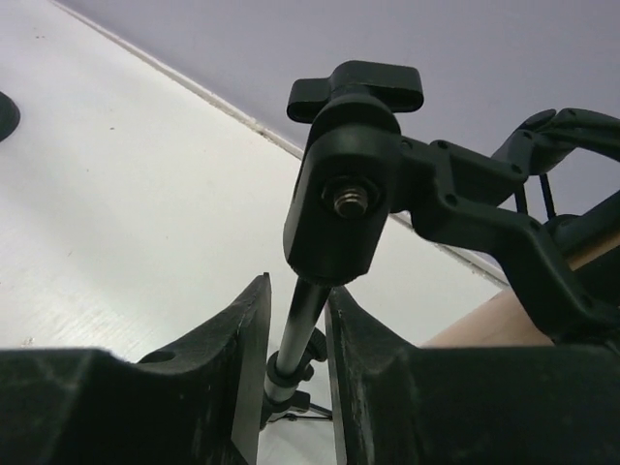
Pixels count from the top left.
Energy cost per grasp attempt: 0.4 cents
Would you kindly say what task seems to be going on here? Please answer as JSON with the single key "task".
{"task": "reaching towards a metal pole with a clamp on it, perhaps to grasp it"}
Report the depth value at the spot at pixel <112, 44>.
approximately 0.584 meters
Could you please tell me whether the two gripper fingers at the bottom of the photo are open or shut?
Open, with a gap between them
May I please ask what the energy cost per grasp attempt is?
0.4 cents
Is the black clip @ <504, 232> more distant from the camera than 0.3 meters?
nope
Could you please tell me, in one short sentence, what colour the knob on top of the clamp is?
The knob on top of the clamp is black.
